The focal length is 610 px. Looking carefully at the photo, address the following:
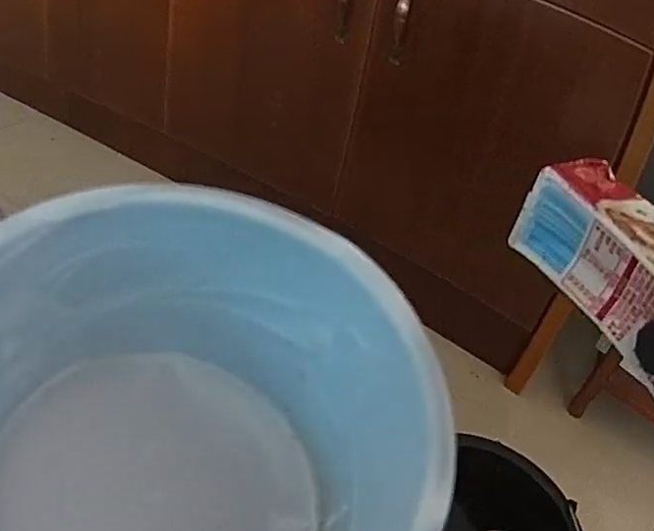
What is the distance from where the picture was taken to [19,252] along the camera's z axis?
8.4cm

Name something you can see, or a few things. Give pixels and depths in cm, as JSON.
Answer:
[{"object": "blue paper cup", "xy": [159, 437], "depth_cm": 10.8}]

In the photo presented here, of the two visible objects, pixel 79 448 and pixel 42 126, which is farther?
pixel 42 126

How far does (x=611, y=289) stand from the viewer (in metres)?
0.199

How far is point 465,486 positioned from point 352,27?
2.047ft

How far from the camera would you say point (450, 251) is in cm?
92.3

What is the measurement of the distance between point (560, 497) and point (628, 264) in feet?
1.323

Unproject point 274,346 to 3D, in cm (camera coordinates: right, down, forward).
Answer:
(-0.9, 1.4, 10.6)

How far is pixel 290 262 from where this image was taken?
0.099 m

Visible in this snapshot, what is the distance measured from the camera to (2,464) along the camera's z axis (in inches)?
3.75

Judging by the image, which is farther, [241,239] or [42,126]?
[42,126]

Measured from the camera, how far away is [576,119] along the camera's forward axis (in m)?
0.728

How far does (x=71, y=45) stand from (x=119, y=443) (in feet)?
4.141

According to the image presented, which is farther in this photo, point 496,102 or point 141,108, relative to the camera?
point 141,108

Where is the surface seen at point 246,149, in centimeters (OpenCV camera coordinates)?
(-13.7, -20.5, 104.4)

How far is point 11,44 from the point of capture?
1.260 m

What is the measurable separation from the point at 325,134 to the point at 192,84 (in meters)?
0.279

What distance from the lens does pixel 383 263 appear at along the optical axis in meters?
1.003
